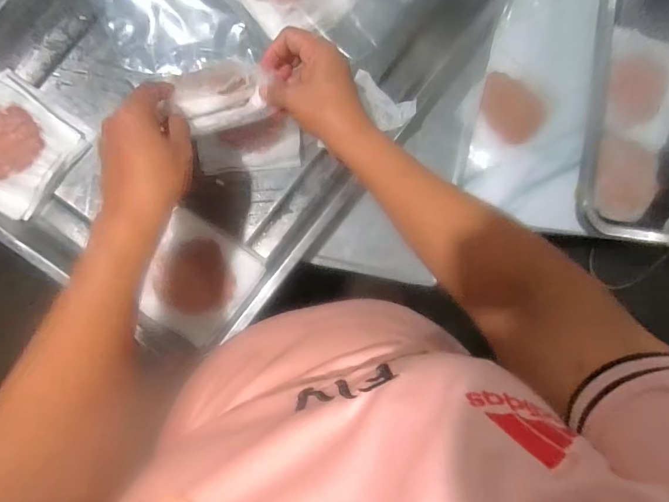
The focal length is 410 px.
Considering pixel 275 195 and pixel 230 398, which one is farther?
pixel 275 195

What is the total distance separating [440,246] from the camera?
318mm

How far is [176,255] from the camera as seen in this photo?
45.2 cm

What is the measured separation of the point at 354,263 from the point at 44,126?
0.368m

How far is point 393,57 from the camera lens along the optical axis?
0.501m

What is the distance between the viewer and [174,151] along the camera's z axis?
33.2 cm

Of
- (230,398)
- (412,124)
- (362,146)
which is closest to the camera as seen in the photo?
(230,398)

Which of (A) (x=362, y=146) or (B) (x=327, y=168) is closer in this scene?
(A) (x=362, y=146)

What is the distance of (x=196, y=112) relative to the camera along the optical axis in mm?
384

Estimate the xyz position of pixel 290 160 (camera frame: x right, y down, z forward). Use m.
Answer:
(-0.052, -0.107, 0.488)

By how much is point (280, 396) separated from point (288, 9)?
1.341ft

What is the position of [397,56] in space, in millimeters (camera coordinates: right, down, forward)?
(77, -237, 501)

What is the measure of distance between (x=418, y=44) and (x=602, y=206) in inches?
12.58

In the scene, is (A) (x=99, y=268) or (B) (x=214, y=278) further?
(B) (x=214, y=278)

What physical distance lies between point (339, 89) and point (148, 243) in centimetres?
20.0

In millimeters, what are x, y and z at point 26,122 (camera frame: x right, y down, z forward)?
(-321, -134, 432)

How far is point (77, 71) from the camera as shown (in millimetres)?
462

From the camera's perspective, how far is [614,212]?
0.534m

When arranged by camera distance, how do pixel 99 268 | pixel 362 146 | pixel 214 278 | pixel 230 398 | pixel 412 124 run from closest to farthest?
pixel 230 398
pixel 99 268
pixel 362 146
pixel 214 278
pixel 412 124

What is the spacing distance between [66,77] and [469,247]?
1.536ft

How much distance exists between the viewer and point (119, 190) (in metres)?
0.305

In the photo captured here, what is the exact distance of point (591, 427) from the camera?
20.8 cm

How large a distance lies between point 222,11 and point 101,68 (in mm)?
151
